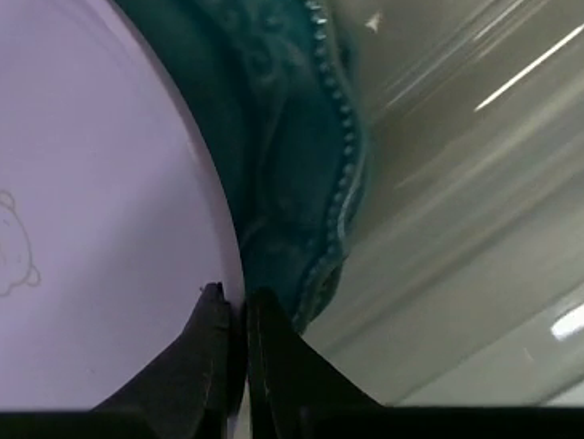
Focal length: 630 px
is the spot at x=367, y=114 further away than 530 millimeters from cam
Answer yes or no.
no
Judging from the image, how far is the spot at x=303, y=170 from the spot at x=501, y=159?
70 millimeters
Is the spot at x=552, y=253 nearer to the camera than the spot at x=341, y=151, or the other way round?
the spot at x=341, y=151
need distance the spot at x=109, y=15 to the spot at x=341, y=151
87 millimeters
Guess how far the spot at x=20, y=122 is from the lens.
159 millimeters
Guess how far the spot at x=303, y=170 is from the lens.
195 millimeters
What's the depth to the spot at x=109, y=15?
123 millimeters
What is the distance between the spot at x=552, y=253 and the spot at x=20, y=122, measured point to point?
176 millimeters
